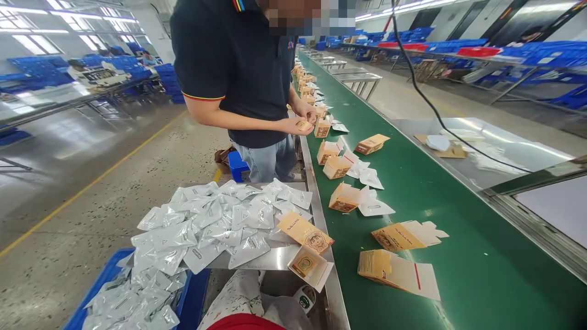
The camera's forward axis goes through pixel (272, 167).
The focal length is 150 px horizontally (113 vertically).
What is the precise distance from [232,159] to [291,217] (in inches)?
39.74

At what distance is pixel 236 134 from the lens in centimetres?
65.2

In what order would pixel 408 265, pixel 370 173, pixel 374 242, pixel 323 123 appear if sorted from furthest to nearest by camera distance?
pixel 323 123
pixel 370 173
pixel 374 242
pixel 408 265

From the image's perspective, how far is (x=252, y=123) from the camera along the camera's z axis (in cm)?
52.5

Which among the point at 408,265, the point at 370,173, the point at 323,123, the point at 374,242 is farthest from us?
the point at 323,123

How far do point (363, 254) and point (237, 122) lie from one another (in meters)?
0.683

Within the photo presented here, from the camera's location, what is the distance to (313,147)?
3.381 ft

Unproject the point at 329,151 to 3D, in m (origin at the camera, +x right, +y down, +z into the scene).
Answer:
(0.258, -0.094, 0.662)

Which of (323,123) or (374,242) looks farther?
(323,123)

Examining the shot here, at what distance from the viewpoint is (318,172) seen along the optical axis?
0.752 metres

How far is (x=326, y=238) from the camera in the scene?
0.419 meters

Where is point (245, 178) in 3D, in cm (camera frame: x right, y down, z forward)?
(-31.9, 17.0, 168.2)

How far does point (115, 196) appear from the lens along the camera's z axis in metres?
1.725

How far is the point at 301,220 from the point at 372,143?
0.683 m

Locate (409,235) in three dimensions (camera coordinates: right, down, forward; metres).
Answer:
(0.335, 0.224, 0.355)

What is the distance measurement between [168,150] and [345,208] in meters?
2.673

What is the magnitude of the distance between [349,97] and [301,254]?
1745mm

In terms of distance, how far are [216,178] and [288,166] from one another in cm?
97.4

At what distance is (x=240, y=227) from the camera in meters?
0.477

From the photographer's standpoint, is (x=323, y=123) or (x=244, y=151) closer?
(x=244, y=151)

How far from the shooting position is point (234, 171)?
1207 millimetres

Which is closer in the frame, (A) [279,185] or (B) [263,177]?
(A) [279,185]

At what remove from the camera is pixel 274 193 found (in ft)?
1.945
